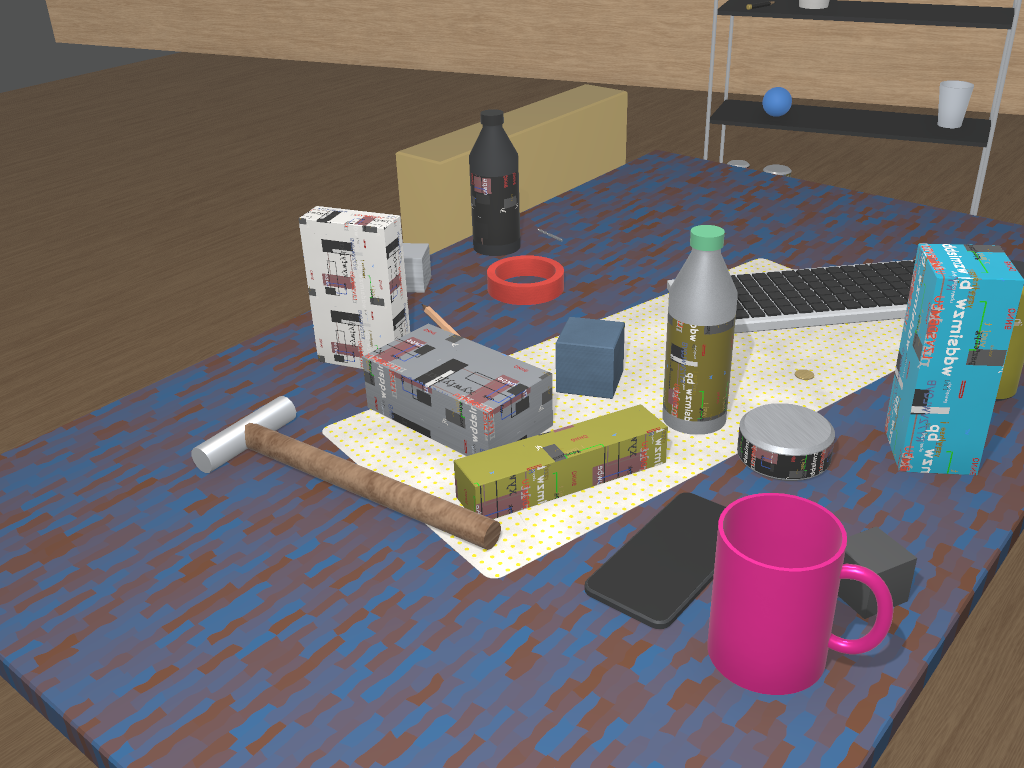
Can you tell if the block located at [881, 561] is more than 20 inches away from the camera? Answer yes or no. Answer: yes
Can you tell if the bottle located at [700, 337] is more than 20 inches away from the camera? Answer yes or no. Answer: yes
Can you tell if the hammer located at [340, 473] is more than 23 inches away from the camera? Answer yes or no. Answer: yes
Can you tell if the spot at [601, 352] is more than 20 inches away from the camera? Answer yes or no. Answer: yes
